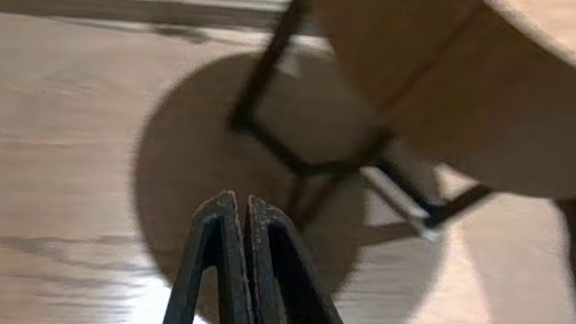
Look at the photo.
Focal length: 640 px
| camera depth of point (264, 157) | 1051 millimetres. |
| point (547, 268) distance from lens | 1128 millimetres. |
| true distance point (264, 157) to point (24, 8) | 468 millimetres. |
| camera depth of point (24, 8) | 1023 millimetres. |
